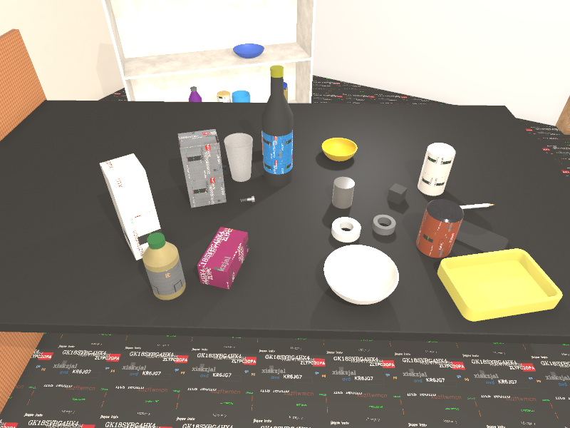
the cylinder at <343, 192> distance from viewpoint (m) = 0.971
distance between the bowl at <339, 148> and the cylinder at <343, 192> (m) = 0.270
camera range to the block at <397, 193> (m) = 0.999
